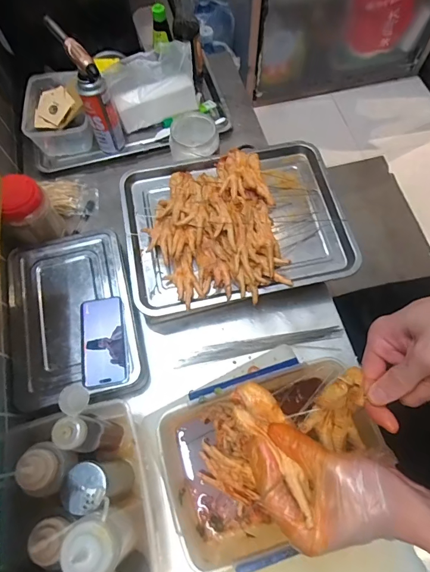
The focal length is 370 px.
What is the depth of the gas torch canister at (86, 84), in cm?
82.2
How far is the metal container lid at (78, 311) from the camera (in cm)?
67.2
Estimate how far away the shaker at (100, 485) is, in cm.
54.1
